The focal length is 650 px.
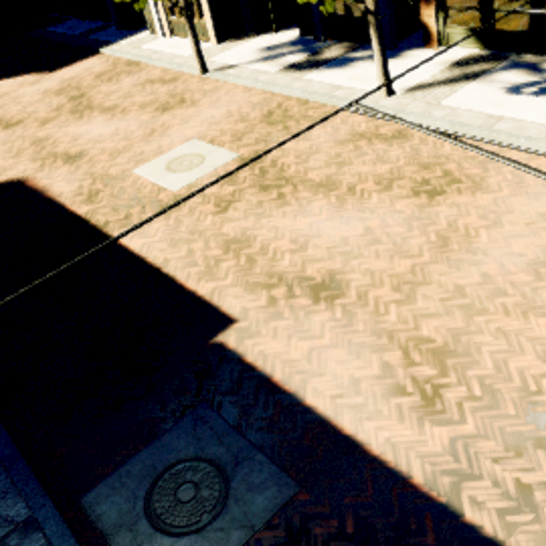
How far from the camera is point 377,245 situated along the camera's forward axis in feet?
39.4

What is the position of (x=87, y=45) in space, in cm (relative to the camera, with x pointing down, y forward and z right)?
(-1043, 2781, -845)

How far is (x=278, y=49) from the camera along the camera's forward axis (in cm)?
2201

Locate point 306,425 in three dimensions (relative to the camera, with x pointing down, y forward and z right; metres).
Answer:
(1.93, 9.15, 0.42)

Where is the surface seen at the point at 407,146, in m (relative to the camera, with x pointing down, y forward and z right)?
(-3.00, 14.78, 3.09)

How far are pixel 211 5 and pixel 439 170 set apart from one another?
44.6 ft

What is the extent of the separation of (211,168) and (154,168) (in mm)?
1647

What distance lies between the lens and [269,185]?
1456 centimetres

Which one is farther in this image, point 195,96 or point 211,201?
point 195,96

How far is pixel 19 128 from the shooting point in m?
20.9

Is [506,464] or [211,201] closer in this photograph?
[506,464]

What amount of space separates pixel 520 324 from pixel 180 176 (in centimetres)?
884

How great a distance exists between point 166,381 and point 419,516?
13.7 ft

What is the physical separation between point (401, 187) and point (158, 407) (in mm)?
6736

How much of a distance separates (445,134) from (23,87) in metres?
24.4

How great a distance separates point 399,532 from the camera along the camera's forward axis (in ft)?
25.6

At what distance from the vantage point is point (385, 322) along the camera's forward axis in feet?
34.1

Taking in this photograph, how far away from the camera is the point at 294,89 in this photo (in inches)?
730

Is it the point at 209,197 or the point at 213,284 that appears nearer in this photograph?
the point at 213,284

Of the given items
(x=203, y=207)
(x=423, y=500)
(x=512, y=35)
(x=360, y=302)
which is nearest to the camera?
(x=423, y=500)

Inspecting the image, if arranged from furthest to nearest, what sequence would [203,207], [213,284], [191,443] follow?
[203,207]
[213,284]
[191,443]

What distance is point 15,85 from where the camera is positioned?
2522 cm

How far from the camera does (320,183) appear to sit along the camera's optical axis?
14.2m
